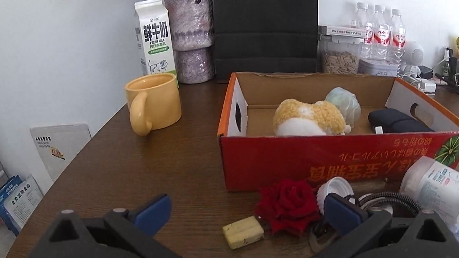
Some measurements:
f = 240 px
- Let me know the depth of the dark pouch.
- ~30.9 cm
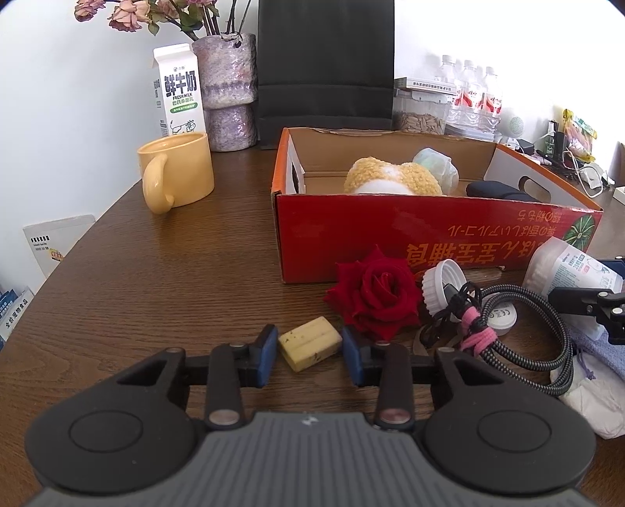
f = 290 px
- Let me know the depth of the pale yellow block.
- ~15.4 cm
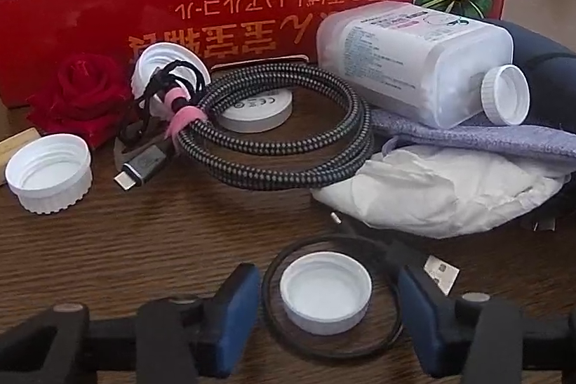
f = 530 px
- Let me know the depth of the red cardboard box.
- ~28.2 cm
